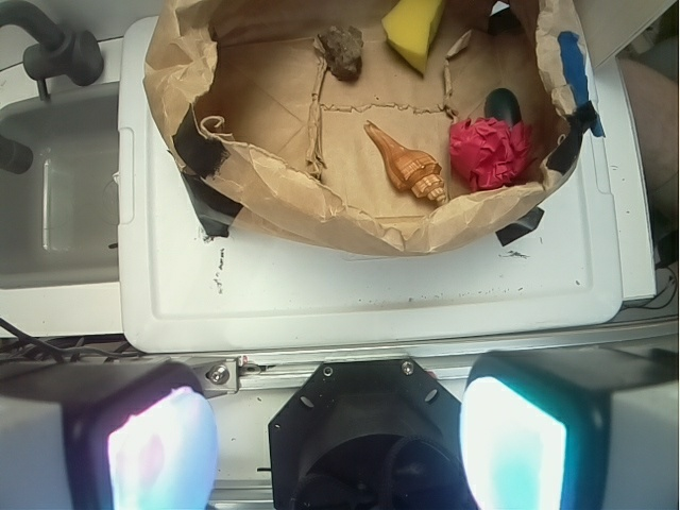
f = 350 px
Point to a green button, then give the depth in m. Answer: not found
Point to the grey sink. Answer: <53, 191>
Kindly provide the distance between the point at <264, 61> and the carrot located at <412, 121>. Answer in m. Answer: not in this picture
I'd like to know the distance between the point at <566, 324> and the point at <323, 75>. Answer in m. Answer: roughly 0.281 m
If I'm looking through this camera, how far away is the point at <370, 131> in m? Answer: roughly 0.275 m
